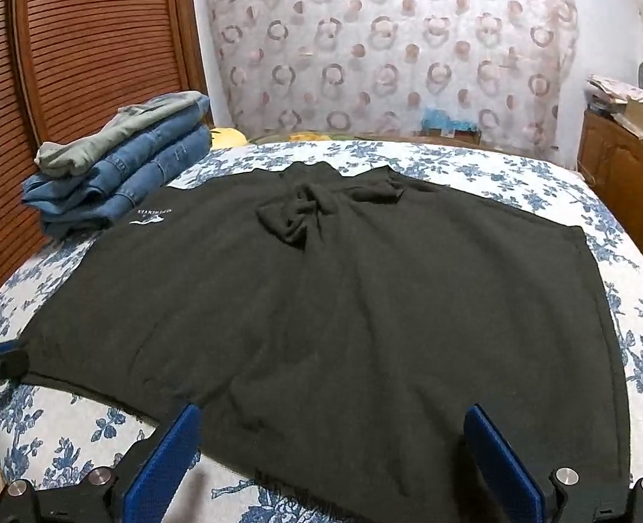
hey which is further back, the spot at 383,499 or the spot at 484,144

the spot at 484,144

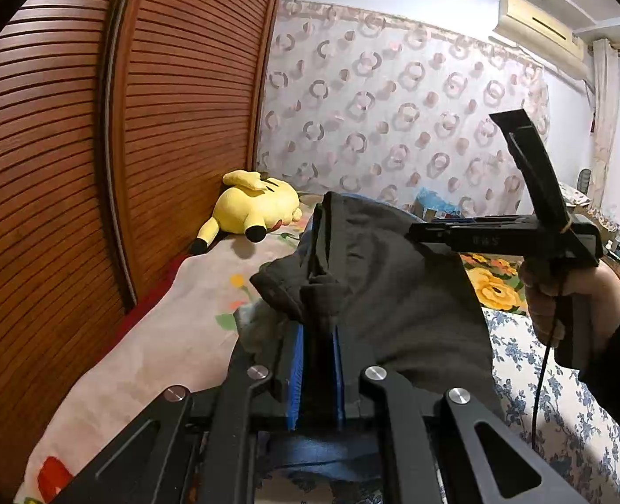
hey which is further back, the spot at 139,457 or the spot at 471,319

the spot at 471,319

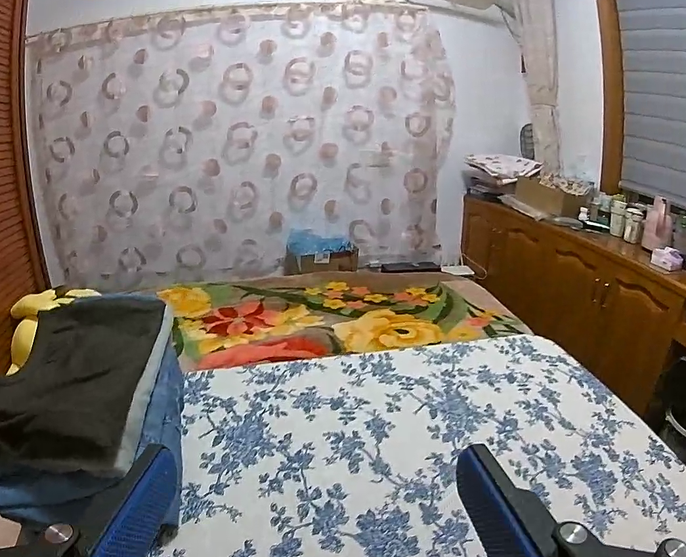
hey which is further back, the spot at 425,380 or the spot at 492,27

the spot at 492,27

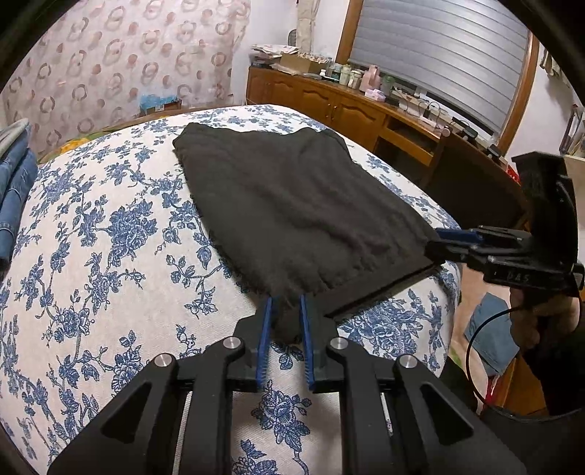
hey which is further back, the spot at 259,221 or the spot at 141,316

the spot at 259,221

